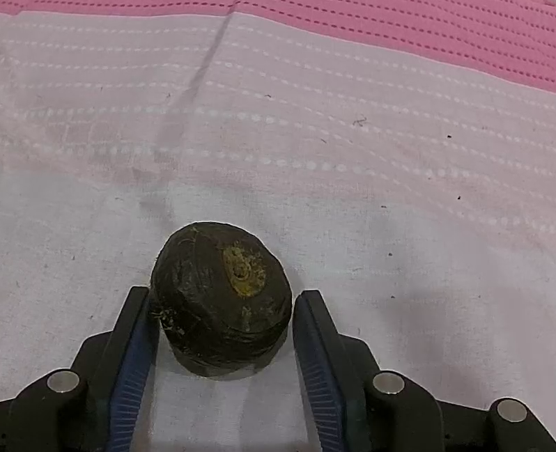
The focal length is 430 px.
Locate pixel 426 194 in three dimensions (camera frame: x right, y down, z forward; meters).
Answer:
(0.059, -0.012, 0.164)

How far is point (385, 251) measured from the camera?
5.71 inches

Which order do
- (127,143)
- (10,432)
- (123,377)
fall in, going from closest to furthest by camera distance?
(10,432) < (123,377) < (127,143)

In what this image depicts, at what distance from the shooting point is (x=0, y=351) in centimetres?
10.8

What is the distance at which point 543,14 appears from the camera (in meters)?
0.291

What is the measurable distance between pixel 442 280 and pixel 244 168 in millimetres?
83

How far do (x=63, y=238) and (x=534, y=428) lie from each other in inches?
5.73

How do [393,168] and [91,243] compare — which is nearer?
[91,243]

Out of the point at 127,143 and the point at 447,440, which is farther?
the point at 127,143

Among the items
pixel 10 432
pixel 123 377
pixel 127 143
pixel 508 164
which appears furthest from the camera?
pixel 508 164

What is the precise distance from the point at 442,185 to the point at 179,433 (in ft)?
0.441

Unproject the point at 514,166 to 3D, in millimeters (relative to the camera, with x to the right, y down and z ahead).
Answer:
(114, -26, 182)

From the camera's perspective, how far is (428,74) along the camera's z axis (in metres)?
0.217

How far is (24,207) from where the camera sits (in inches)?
5.45

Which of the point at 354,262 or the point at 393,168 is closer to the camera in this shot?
the point at 354,262

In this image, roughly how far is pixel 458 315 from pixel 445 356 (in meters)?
0.016

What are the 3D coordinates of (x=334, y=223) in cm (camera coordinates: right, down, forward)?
(2.0, -0.1, 14.9)

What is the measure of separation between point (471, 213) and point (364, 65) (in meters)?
0.099

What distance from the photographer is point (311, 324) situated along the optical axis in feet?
0.341

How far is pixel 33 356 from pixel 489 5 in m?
0.372

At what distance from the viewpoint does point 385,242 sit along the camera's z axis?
14.7 centimetres

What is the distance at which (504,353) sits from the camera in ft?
0.418

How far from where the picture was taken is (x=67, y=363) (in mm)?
110
